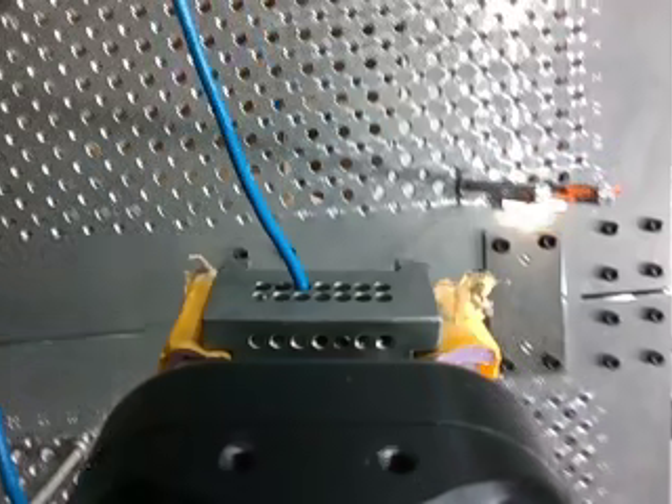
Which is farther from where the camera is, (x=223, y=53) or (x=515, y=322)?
(x=515, y=322)

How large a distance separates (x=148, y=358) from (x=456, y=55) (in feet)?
0.927

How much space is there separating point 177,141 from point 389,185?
14.0cm

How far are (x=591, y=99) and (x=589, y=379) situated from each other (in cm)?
18.7

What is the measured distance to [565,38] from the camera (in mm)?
404

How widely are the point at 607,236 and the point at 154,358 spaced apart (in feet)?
1.029

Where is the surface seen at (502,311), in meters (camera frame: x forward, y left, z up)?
(0.423, -0.111, -0.040)

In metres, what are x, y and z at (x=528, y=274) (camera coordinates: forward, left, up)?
(0.419, -0.127, -0.015)

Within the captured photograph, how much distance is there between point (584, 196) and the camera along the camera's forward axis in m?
0.255

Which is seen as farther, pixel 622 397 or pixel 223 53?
pixel 622 397

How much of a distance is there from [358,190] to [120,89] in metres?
0.163

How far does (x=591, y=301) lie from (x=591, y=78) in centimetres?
14.5

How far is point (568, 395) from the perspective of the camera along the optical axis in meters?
0.437

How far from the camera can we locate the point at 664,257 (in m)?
0.426

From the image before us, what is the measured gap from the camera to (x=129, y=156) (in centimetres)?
40.1

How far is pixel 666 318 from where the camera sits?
42.9cm

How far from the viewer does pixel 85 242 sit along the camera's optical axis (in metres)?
0.408

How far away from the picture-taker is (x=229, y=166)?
0.405 m

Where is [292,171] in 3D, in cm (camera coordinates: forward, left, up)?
(40.7, 2.8, 5.2)

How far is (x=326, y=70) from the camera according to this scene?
0.399m
